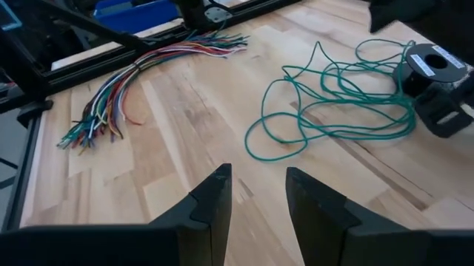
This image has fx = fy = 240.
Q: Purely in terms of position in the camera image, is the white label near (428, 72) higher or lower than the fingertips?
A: higher
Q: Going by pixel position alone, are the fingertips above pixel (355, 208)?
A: yes
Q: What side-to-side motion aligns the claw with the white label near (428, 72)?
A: 21.4 centimetres right
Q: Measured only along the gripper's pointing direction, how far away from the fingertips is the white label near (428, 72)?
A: 19.3 centimetres
